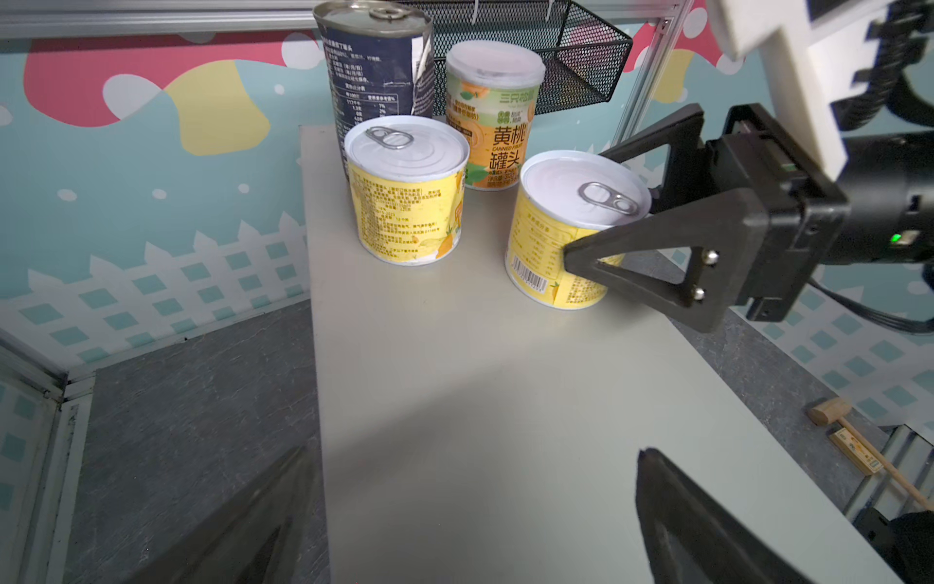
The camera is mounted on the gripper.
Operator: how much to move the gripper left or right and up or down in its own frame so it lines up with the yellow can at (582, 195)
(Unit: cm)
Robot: 6.4 cm right, 4.6 cm up
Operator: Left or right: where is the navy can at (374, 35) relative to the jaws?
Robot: Left
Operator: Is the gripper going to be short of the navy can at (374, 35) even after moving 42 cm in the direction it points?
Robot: No
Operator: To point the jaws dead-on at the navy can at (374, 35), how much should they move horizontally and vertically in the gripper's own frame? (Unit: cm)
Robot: 5.5 cm left, 12.3 cm up
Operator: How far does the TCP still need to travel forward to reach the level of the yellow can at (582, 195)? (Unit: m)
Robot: 0.123 m
